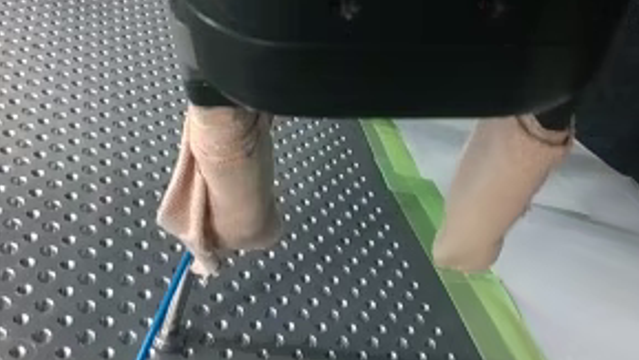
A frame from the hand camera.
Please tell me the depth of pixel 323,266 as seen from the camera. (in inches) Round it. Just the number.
17

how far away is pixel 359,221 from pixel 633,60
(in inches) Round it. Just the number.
19

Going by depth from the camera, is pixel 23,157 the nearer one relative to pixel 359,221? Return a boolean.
true

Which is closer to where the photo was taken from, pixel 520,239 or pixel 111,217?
pixel 111,217

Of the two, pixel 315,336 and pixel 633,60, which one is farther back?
pixel 633,60

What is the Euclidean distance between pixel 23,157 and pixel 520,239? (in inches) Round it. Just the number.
15

